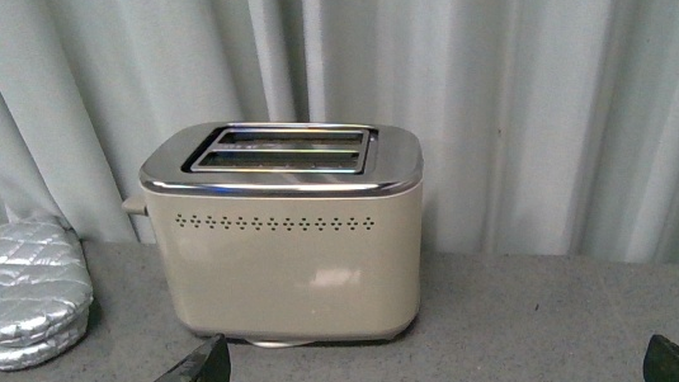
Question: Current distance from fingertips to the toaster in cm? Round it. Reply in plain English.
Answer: It's 34 cm.

